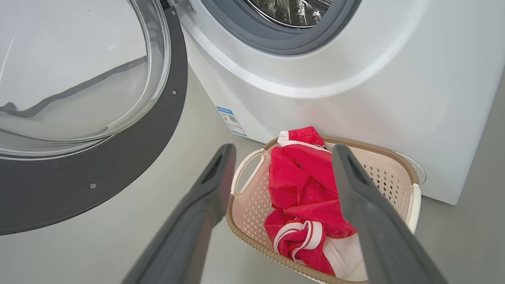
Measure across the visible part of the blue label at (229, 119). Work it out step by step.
Physical span ~ 10.7 cm
Edges: (222, 107), (240, 135)
Span in the image = sqrt((240 - 222)**2 + (135 - 107)**2) = 33 px
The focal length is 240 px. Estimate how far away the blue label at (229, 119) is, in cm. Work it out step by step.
Distance from the camera = focal length * physical span / span in the image = 240 * 10.7 / 33 = 77.8 cm
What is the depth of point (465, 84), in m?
0.280
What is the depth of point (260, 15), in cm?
52.5
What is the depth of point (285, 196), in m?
0.468
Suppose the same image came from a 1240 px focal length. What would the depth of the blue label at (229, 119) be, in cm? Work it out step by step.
Distance from the camera = focal length * physical span / span in the image = 1240 * 10.7 / 33 = 402.1 cm
